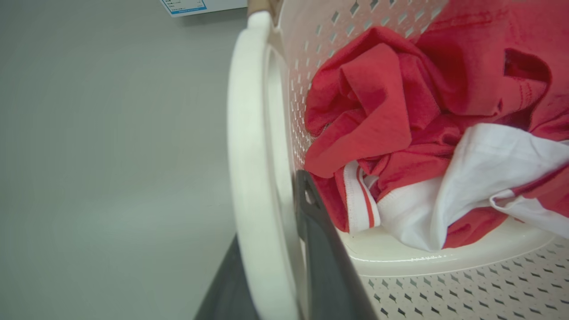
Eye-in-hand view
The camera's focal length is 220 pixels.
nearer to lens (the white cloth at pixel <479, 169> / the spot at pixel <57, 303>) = The white cloth at pixel <479, 169>
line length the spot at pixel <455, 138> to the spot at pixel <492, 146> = 2 cm
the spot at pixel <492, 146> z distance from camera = 13 cm
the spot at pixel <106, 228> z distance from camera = 37 cm
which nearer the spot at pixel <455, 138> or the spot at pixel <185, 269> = The spot at pixel <455, 138>
